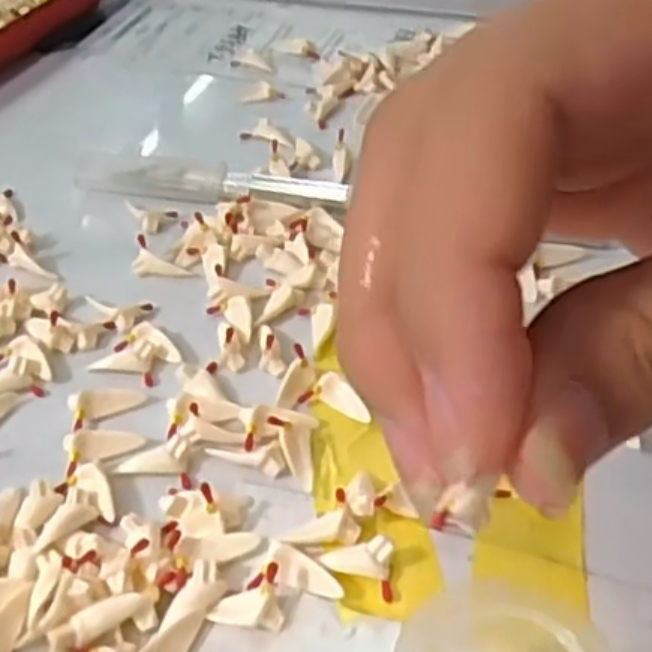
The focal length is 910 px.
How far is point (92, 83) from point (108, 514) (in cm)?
20.1

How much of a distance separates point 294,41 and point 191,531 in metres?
0.221

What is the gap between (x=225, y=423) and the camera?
19.5 cm

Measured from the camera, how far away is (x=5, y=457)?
0.622 ft

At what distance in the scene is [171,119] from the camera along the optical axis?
31.3cm

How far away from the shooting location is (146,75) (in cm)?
33.0

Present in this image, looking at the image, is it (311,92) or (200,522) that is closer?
(200,522)

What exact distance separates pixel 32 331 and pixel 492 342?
14.7 cm

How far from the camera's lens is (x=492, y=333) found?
0.330 feet

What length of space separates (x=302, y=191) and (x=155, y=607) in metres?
0.132

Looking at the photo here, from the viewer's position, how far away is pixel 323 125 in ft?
0.967

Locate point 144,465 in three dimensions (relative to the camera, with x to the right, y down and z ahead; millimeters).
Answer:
(-37, 28, 183)

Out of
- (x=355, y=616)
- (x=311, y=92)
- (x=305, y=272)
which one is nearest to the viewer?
(x=355, y=616)

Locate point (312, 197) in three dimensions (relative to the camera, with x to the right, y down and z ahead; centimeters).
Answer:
(-0.4, -3.6, 25.3)

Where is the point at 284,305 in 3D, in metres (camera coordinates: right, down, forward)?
(-0.010, -0.005, 0.220)

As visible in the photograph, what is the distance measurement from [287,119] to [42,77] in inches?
3.79

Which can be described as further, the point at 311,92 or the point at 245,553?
the point at 311,92

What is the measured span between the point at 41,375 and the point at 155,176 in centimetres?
7.8

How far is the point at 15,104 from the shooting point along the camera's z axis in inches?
12.35

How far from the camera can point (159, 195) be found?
0.848 ft

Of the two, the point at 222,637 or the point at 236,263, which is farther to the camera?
the point at 236,263

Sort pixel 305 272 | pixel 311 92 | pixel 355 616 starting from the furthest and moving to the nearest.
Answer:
pixel 311 92
pixel 305 272
pixel 355 616

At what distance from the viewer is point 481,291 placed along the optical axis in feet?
0.328
